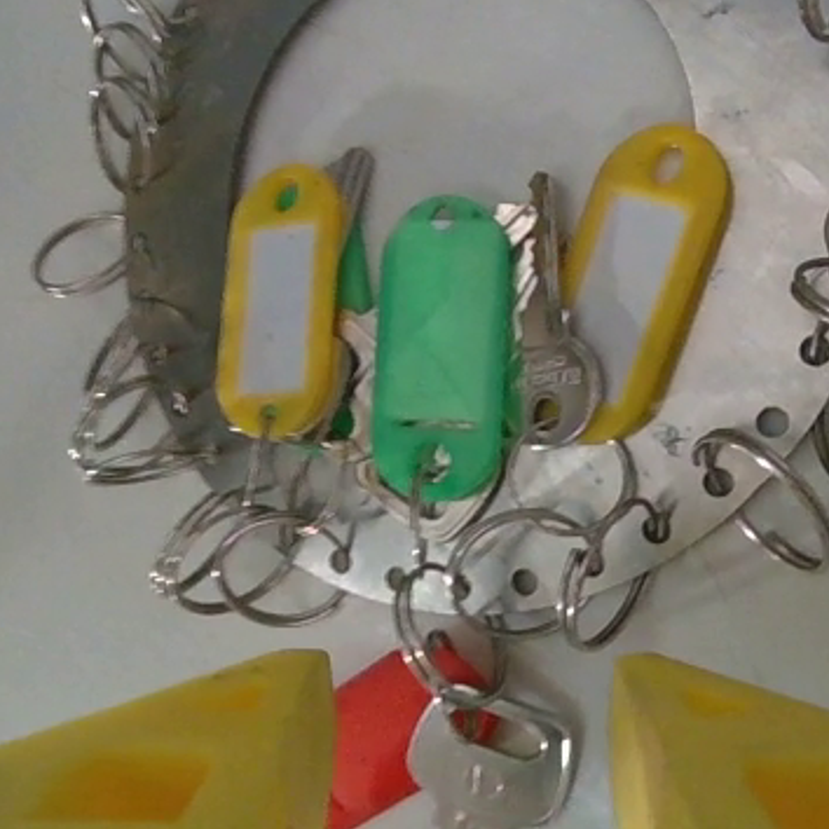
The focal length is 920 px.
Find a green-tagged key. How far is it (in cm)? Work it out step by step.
Pixel: (446, 265)
Edges: (435, 500), (452, 199)
Size in the image = sqrt((452 - 435)^2 + (500 - 199)^2) = 301 px
Physical size ≈ 4.8 cm
Distance from the camera = focal length * physical size / size in the image = 920 * 4.8 / 301 = 14.7 cm
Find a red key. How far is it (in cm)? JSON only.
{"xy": [382, 703], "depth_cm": 14.8}
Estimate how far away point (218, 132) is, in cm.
17.4
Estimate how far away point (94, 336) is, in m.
0.19
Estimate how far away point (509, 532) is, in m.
0.15
